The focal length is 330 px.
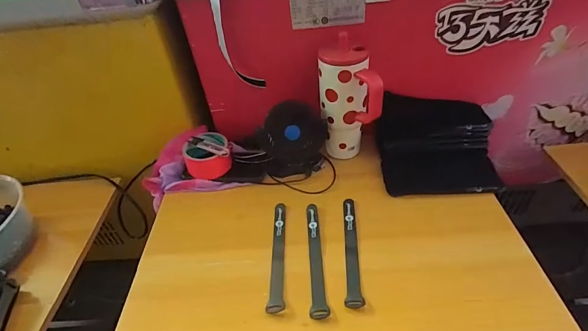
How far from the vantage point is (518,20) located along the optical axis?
56.0cm

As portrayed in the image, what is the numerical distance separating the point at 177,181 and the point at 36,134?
31.56 inches

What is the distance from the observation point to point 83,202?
1014 mm

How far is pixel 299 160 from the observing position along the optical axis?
0.655m

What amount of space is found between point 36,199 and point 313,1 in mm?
922

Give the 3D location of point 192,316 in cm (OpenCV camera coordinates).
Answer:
(-13.7, 20.4, 45.1)

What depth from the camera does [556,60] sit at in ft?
2.009

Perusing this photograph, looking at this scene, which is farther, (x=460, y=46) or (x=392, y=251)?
(x=460, y=46)

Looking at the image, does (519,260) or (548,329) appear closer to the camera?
(548,329)

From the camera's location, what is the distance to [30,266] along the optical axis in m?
0.646

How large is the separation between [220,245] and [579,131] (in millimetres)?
778

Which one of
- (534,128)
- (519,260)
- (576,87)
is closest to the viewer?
(519,260)

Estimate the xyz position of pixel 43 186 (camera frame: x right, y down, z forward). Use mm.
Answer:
(-713, 60, 951)

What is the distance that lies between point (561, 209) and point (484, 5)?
0.660 metres

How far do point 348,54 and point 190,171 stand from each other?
36.2 cm

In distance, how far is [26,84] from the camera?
3.381 feet

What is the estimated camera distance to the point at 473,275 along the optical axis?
1.503 feet

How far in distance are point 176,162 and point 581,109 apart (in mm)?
830

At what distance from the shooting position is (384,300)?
0.452 metres

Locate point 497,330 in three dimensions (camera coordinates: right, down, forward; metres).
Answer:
(0.249, 0.202, 0.408)

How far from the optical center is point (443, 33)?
581mm

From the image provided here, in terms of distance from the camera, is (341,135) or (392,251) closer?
(392,251)

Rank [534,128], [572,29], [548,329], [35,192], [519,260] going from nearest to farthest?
[548,329] → [519,260] → [572,29] → [534,128] → [35,192]
